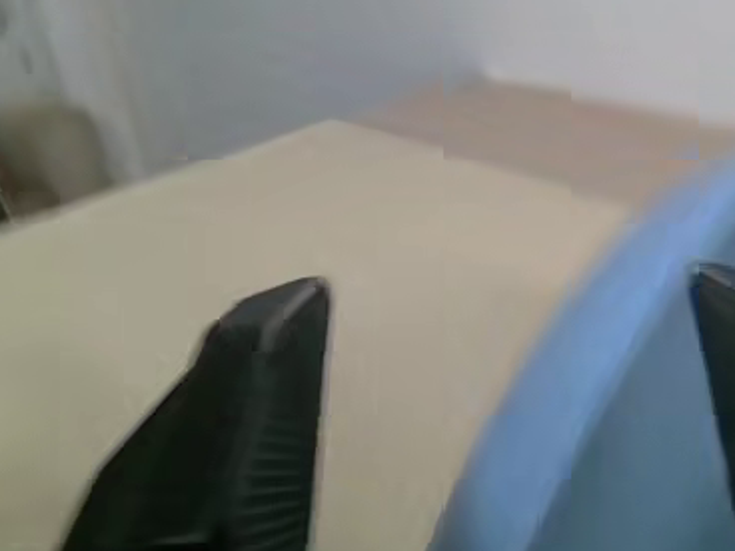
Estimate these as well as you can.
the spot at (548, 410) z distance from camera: 83 millimeters.
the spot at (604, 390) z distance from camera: 84 millimeters.
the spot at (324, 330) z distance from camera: 91 millimeters.
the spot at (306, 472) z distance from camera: 78 millimeters.
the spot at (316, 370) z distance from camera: 86 millimeters.
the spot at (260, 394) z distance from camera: 72 millimeters.
